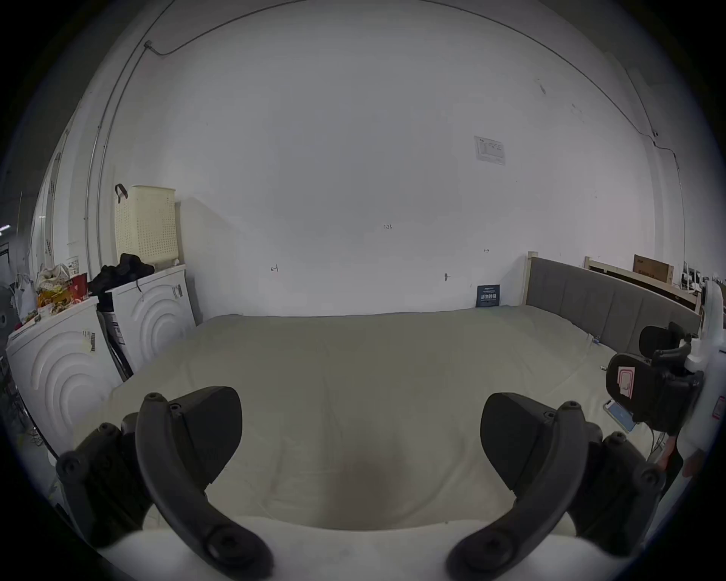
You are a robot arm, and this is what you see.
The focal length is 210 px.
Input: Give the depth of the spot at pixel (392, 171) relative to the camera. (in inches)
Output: approximately 40.3 in
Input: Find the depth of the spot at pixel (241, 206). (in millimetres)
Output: approximately 1046 mm
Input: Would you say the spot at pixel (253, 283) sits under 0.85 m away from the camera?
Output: no
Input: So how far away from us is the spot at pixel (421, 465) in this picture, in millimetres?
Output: approximately 325 mm
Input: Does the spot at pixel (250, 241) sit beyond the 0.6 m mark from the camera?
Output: yes
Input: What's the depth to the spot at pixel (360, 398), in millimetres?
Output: approximately 533 mm
